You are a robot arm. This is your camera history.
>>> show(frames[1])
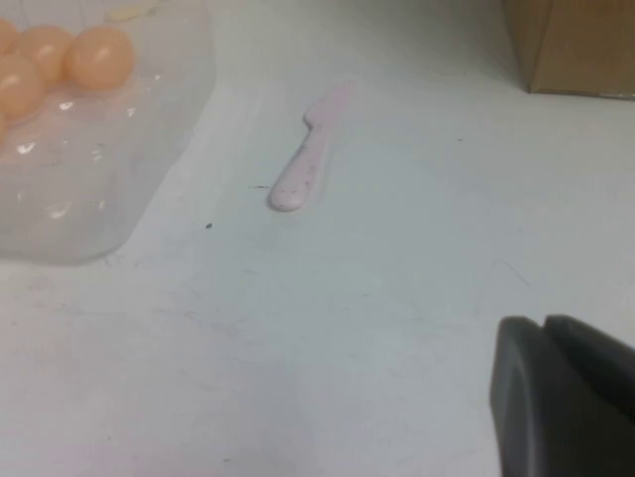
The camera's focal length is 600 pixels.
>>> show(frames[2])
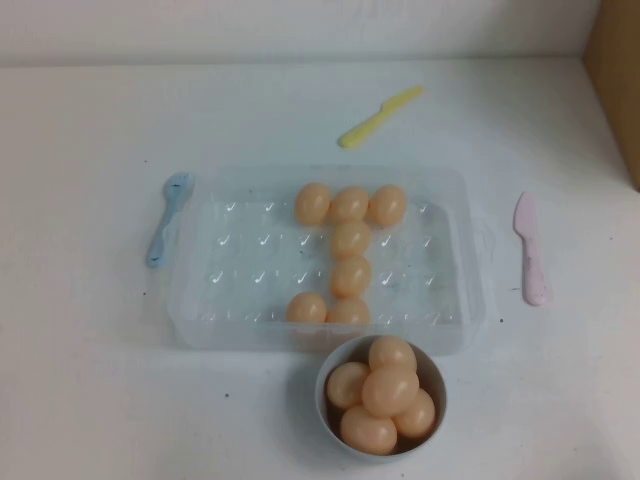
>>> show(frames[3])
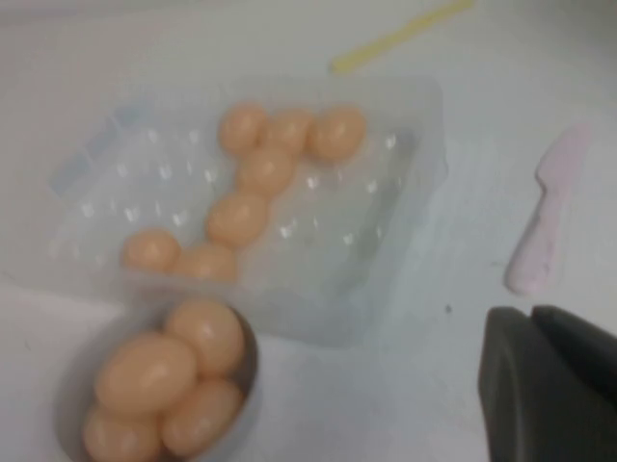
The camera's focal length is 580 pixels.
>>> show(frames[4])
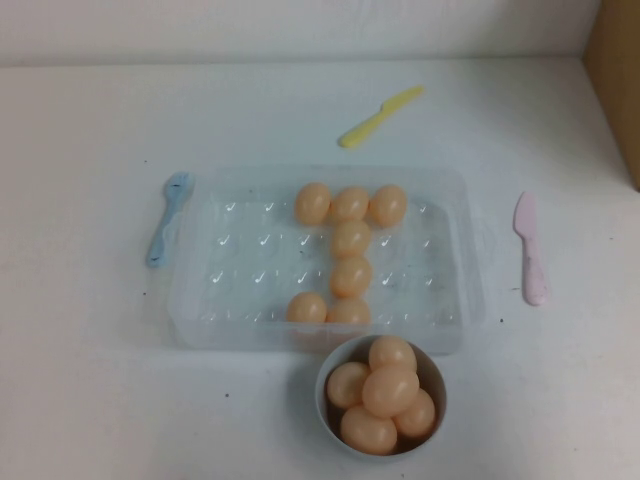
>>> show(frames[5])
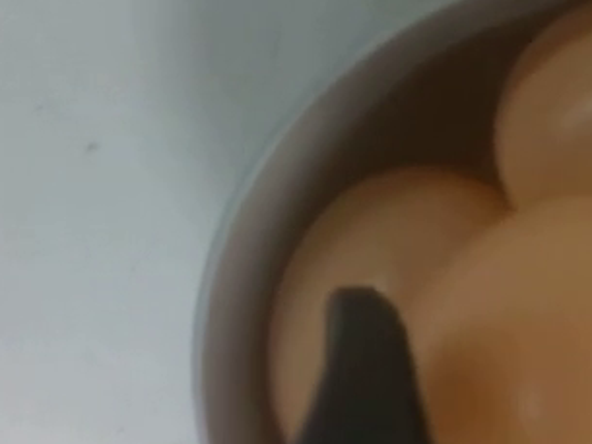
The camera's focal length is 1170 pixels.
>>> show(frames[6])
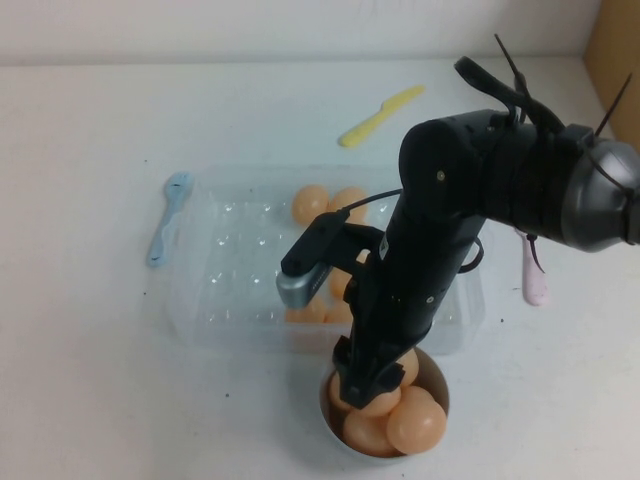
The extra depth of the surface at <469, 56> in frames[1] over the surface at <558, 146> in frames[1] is 10.2 centimeters.
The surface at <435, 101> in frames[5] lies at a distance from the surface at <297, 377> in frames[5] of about 4.6 centimeters.
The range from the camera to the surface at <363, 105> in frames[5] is 17.4 centimeters.
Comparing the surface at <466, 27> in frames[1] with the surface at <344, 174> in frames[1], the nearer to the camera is the surface at <344, 174> in frames[1].
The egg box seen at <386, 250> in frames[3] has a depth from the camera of 41.1 centimeters.
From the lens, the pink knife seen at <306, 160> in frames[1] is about 38.8 centimeters away.
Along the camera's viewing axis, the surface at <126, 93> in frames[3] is 69.6 centimeters out.
